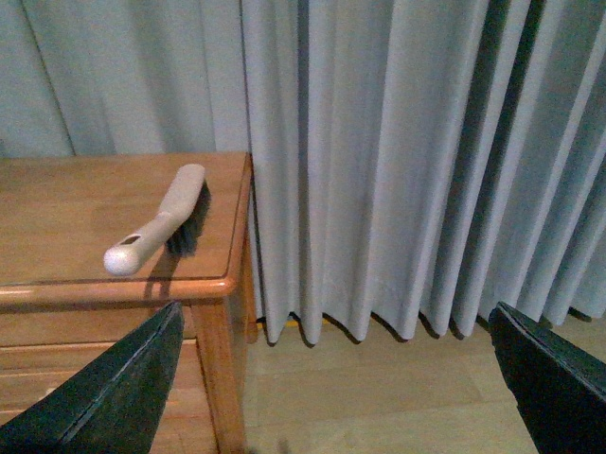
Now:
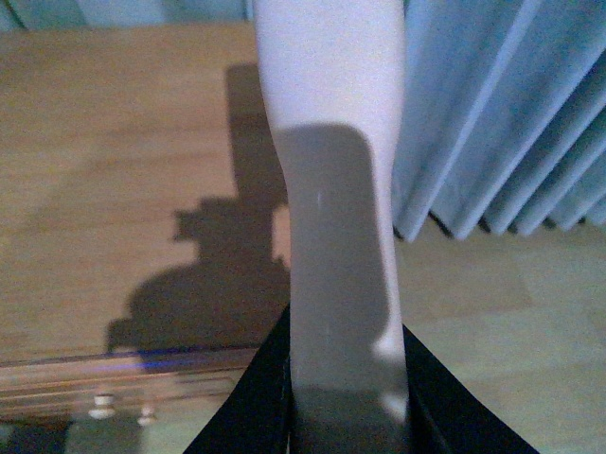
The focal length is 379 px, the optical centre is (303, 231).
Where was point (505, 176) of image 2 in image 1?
[422, 269]
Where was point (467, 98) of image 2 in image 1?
[370, 202]
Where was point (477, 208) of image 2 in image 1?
[412, 304]
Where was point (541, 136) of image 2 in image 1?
[443, 237]
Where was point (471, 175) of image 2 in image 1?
[399, 274]
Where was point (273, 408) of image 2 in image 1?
on the gripper
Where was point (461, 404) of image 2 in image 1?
on the gripper
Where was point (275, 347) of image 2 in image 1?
on the gripper
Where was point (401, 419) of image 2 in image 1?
on the gripper
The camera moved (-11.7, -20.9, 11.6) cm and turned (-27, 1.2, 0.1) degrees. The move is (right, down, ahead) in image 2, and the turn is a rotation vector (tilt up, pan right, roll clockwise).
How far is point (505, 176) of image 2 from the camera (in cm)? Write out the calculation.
In image 1: (422, 269)
Lens distortion: small
With the camera's turn undone = (422, 269) rotated by (27, -1.2, -0.1) degrees = (421, 84)
Shift in y = 84 − 176 = -92 px
Pixels from centre = 84 − 231 = -147 px
Depth = (focal length × move down − pixels from centre × move ahead) ÷ shift = (379 × (-20.9) − (-147) × 11.6) ÷ (-92) = (-7921.1 − (-1705.2)) ÷ (-92) = -6215.9 ÷ (-92) = 67.6 cm
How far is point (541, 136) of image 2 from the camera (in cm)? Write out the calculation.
In image 1: (443, 237)
Lens distortion: small
With the camera's turn undone = (443, 237) rotated by (27, -1.2, -0.1) degrees = (449, 46)
Shift in x = 449 − 541 = -92 px
Pixels from centre = 449 − 303 = 146 px
Depth = (focal length × move right − pixels from centre × move ahead) ÷ shift = (379 × (-11.7) − 146 × 11.6) ÷ (-92) = (-4434.3 − 1693.6) ÷ (-92) = -6127.9 ÷ (-92) = 66.6 cm
